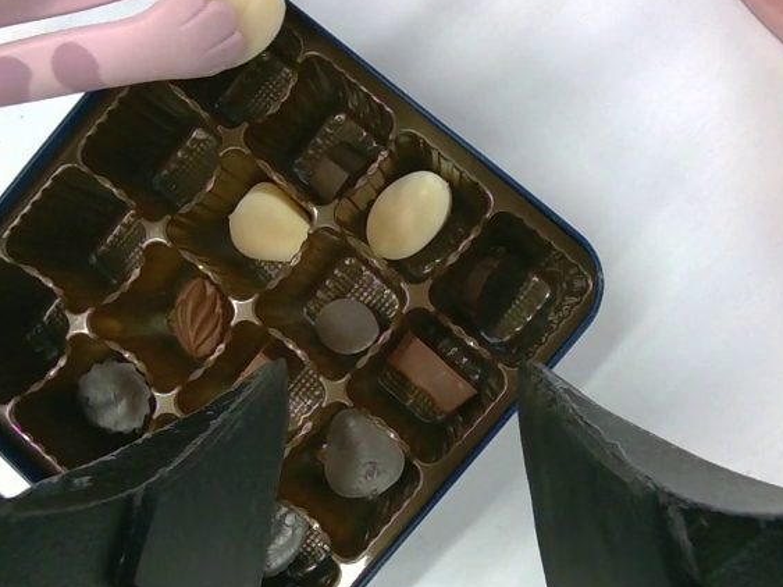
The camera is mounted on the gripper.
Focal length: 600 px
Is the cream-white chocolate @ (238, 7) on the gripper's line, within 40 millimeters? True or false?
False.

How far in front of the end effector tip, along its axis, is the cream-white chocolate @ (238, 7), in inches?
3.0

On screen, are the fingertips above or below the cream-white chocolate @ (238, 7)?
Below.

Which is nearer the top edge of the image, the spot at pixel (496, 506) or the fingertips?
The fingertips.

